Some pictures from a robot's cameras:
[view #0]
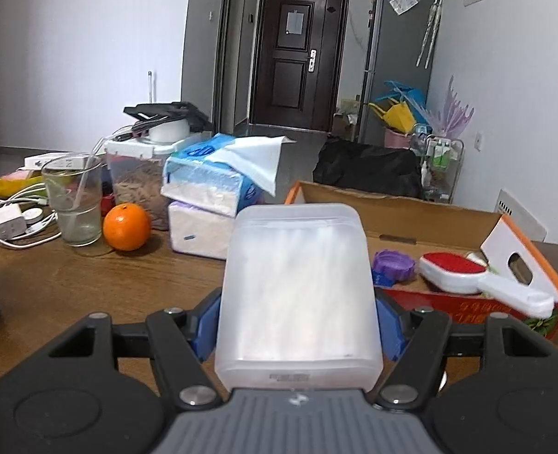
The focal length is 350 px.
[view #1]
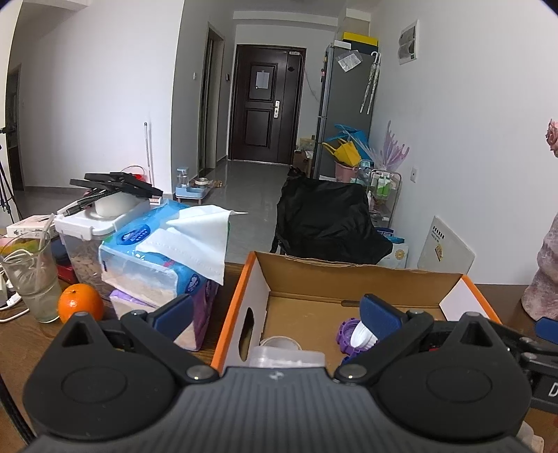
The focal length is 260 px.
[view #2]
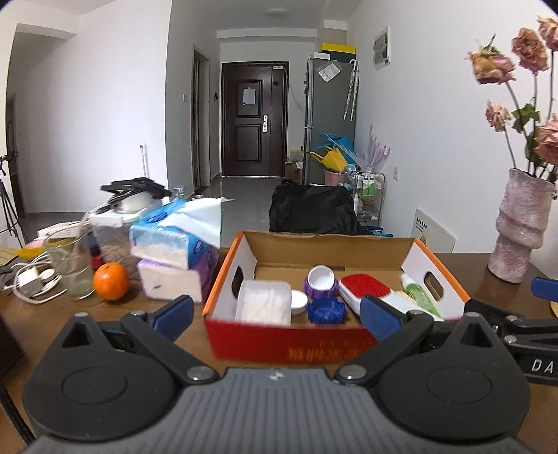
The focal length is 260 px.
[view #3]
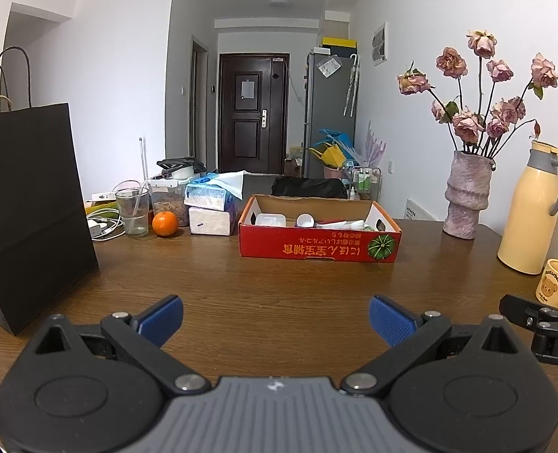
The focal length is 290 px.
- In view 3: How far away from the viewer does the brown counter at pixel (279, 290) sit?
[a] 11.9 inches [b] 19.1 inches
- b
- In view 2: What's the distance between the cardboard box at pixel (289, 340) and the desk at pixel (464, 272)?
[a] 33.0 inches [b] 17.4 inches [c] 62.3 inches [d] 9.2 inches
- b
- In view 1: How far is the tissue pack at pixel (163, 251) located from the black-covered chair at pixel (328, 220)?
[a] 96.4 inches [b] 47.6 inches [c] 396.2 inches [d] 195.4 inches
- b
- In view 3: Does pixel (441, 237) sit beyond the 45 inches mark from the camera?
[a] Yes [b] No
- b
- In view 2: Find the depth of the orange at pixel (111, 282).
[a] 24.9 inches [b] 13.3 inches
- b
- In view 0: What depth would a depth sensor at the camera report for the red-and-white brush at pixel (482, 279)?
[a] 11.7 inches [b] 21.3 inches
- a
